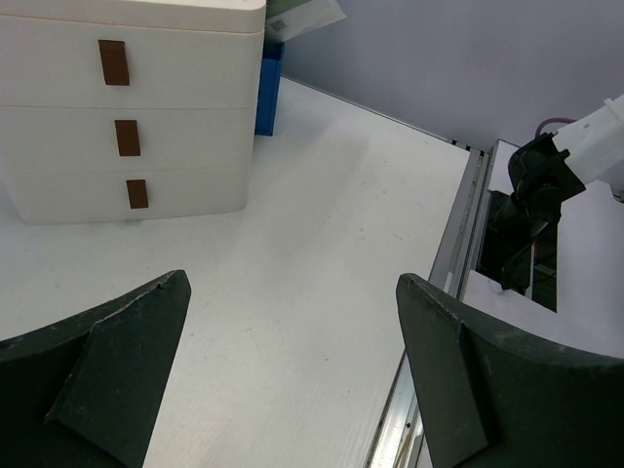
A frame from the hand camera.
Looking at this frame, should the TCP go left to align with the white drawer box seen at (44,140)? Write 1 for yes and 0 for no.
1
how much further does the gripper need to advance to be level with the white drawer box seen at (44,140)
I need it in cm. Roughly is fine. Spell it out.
twenty-two centimetres
